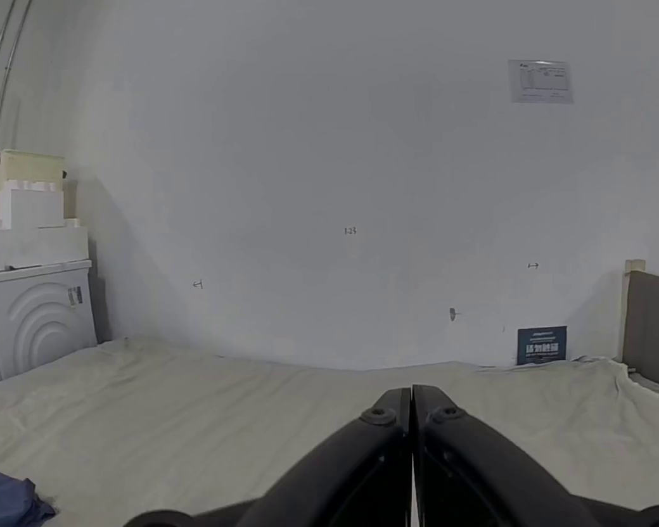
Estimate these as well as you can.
Is the camera closer to the surface at (x=526, y=358) than to the surface at (x=127, y=63)?
Yes.
Is the camera closer to the surface at (x=195, y=321) than to the surface at (x=458, y=258)?
No.
Is the camera closer to the surface at (x=528, y=374) than to the surface at (x=438, y=336)?
Yes.
How far does the camera sit from the surface at (x=580, y=175)? Answer in cm. Roughly is fine.
94
Measure the straight-line distance from the surface at (x=195, y=321) to the surface at (x=438, y=336). Answer in cm. Roughly is fine.
96
